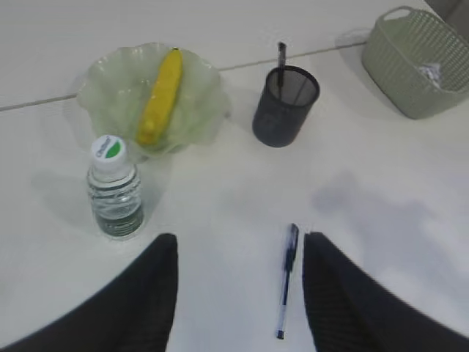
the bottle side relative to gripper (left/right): left
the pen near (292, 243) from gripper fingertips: 391 mm
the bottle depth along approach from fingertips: 226 mm
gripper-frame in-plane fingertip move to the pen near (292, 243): right by 74 mm and down by 207 mm
